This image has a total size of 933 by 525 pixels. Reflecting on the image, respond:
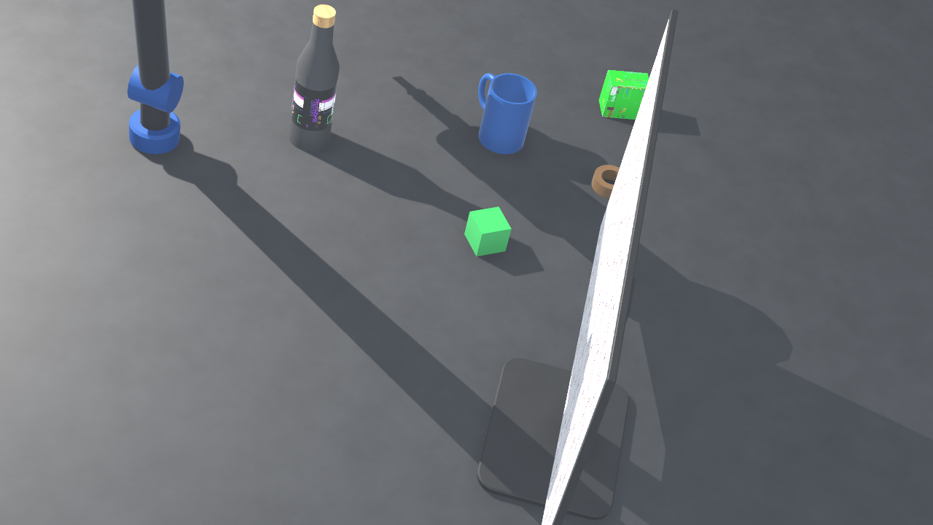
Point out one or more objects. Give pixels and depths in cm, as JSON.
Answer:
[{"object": "monitor", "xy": [595, 363], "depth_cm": 149.9}, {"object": "box", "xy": [622, 94], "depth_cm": 230.3}]

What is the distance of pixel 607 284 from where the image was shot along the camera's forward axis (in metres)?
1.617

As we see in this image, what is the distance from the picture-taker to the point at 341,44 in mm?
2349

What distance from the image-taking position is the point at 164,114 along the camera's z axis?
6.811 feet

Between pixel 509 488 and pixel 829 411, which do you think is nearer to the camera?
pixel 509 488

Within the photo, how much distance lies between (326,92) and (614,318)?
807 mm

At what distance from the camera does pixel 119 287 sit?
6.313ft

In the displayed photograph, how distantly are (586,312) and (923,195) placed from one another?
0.778 metres

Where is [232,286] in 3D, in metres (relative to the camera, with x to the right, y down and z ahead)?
(-0.309, 0.031, 1.959)

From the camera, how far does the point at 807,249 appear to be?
2.201 m

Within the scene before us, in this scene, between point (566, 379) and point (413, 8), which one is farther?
point (413, 8)

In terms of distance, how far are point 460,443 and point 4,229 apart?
67.0 cm

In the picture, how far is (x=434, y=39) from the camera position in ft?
7.869

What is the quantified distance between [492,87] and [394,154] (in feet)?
0.578

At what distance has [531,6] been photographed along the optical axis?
2506 millimetres

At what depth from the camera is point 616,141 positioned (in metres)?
2.298

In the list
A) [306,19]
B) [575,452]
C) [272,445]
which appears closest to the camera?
[575,452]

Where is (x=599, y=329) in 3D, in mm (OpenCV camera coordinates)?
(140, 71, 1564)
